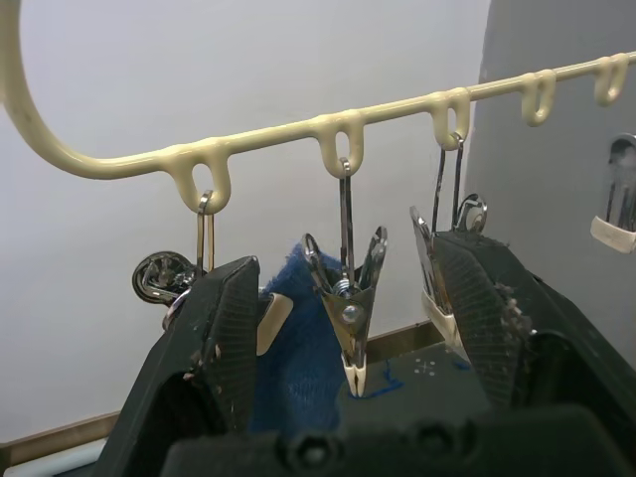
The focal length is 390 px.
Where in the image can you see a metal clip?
(347, 322)

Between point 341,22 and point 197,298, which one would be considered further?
point 341,22

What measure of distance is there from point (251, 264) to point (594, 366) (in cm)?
7.5

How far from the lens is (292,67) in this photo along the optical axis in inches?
24.25

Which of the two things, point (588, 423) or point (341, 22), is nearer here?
point (588, 423)

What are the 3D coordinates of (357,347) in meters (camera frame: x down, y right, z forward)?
(0.040, 0.015, 0.147)

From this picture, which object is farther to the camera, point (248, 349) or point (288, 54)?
point (288, 54)

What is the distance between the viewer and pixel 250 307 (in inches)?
3.75

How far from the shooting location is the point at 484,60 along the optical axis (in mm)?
706

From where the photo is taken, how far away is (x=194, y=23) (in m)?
0.545

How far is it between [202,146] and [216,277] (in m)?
0.065

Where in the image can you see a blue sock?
(299, 359)

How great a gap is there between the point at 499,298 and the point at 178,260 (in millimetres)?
117

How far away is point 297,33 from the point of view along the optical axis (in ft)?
1.960

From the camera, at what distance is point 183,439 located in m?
0.067

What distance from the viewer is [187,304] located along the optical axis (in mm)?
79

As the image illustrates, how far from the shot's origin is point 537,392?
2.64 inches

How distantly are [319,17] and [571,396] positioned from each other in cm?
64.2

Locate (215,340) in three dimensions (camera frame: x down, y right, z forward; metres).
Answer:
(0.018, -0.018, 0.070)
